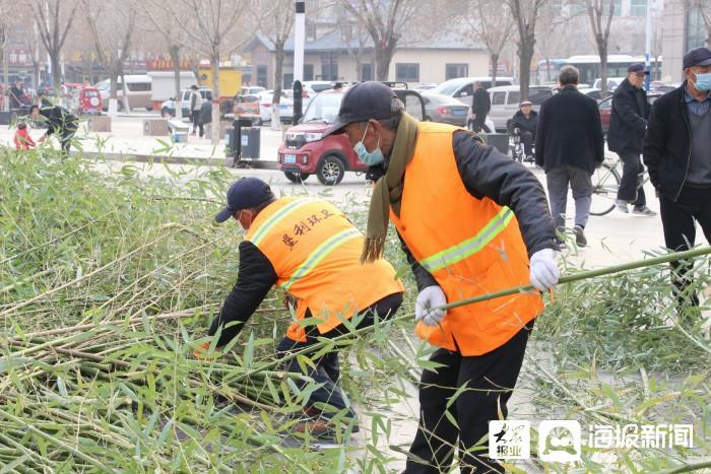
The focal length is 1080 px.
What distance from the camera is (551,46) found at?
71.9 m

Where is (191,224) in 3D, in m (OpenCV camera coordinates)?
(-0.99, -0.07, 6.54)

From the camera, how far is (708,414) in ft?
10.8

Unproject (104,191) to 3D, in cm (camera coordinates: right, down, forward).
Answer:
(-159, -29, 684)

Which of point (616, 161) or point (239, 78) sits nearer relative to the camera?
point (616, 161)

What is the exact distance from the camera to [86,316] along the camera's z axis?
15.9ft

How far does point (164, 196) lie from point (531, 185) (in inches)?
156

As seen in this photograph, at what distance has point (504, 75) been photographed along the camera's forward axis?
256 feet

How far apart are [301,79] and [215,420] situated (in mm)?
19197

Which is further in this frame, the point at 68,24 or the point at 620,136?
the point at 68,24

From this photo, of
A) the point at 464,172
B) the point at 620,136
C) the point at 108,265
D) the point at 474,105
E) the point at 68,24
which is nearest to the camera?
the point at 464,172

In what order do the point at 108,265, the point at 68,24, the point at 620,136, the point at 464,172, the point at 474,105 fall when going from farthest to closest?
the point at 68,24 → the point at 474,105 → the point at 620,136 → the point at 108,265 → the point at 464,172

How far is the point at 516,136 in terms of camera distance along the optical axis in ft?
68.7

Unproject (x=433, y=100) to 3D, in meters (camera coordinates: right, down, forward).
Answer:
(2.03, -3.56, 28.23)

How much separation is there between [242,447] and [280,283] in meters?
1.57

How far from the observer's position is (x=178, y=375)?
12.5 feet

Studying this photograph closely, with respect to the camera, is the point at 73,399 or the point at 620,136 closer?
the point at 73,399

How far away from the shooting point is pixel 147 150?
24.5 meters

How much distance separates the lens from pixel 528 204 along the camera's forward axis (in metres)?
3.32

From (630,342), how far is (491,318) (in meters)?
2.66

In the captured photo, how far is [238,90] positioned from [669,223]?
38.9 meters

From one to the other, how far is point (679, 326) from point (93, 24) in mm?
38690

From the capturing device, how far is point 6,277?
5.73 m
